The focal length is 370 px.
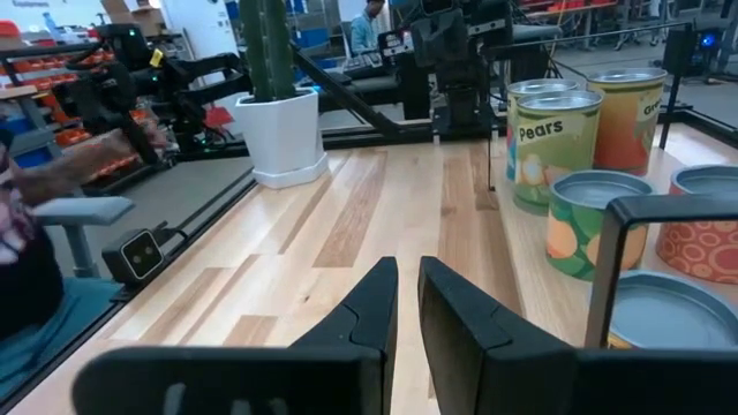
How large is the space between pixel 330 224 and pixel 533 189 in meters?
0.24

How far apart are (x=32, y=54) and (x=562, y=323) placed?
354.8 centimetres

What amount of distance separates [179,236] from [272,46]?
1.102ft

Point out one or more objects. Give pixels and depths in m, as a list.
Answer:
- cans (586,225): 0.250 m

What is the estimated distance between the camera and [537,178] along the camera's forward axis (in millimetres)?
345

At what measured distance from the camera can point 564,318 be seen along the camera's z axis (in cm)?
23.3

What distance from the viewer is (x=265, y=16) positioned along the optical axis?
58.2cm

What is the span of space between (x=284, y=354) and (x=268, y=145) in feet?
2.09

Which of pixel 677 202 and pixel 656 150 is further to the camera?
pixel 656 150

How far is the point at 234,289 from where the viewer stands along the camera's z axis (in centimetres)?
38.1

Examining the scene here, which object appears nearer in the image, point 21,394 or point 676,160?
point 21,394

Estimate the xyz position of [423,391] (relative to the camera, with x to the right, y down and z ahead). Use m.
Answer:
(0.034, 0.123, 0.252)

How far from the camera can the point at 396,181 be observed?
56.6 centimetres

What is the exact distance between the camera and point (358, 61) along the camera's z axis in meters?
1.45

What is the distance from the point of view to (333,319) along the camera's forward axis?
6.8 centimetres

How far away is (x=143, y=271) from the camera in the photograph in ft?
1.37

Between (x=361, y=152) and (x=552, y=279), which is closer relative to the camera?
(x=552, y=279)

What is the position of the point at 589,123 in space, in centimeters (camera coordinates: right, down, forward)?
(19.6, -7.8, 33.6)
